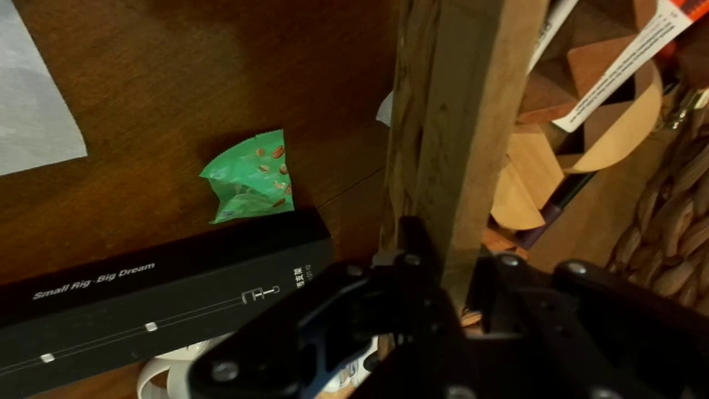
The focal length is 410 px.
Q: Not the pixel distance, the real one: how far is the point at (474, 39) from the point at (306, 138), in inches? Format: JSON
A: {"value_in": 13}
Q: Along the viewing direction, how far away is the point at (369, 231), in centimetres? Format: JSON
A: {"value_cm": 51}
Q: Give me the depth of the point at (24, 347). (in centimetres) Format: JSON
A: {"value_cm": 35}
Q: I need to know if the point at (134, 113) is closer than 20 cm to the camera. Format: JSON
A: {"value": false}
